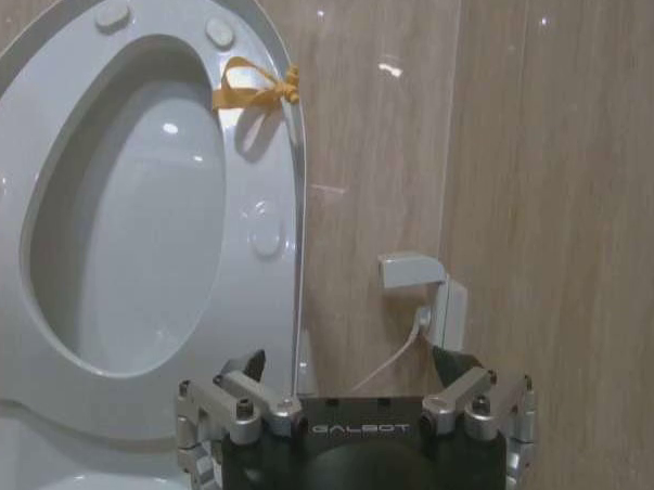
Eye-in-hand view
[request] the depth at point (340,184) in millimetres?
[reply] That's 733 mm.
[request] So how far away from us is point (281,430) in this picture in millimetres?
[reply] 123 mm, roughly.
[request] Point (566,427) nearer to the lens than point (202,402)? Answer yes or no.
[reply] no
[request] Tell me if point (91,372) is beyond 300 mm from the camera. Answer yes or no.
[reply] yes
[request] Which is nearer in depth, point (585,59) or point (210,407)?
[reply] Point (210,407) is nearer.
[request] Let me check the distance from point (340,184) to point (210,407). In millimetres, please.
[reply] Estimated: 617 mm.
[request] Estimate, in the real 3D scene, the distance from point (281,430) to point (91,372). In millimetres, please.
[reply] approx 349 mm
